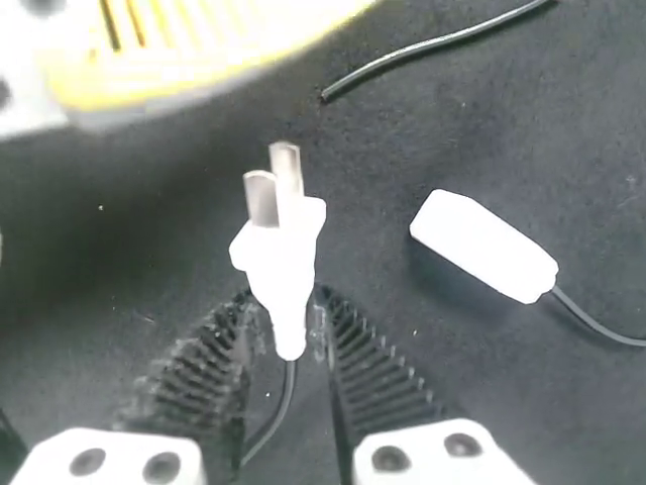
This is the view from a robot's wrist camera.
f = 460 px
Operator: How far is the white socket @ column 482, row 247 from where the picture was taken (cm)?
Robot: 15.6 centimeters.
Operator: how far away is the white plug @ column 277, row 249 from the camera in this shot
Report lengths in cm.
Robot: 11.0 centimeters.
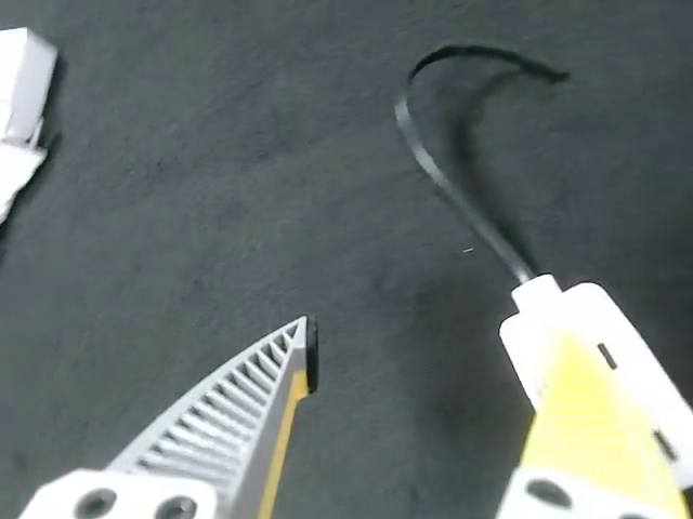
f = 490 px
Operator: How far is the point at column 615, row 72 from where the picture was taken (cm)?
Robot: 14.5 centimeters.
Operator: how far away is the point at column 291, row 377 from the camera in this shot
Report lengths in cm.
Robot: 11.2 centimeters.
